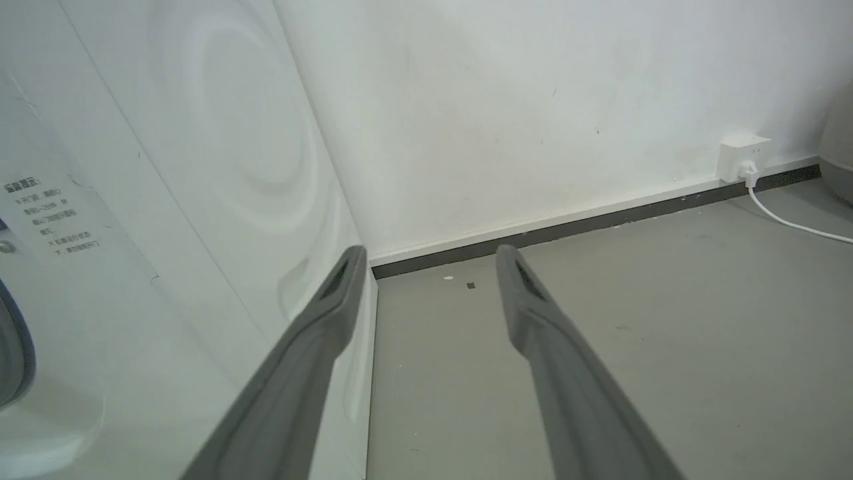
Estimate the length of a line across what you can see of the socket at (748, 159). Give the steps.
Physical span ~ 10.3 cm
Opposite edges: (719, 155), (766, 162)
Span in the image = sqrt((766 - 719)**2 + (162 - 155)**2) = 48 px
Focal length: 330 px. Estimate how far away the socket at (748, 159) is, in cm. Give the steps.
Distance = focal length * physical span / span in the image = 330 * 10.3 / 48 = 70.8 cm
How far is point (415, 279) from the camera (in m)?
0.81
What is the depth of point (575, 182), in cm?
75.5
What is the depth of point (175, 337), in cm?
22.0
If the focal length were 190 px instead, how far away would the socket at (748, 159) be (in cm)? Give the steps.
Distance = focal length * physical span / span in the image = 190 * 10.3 / 48 = 40.8 cm
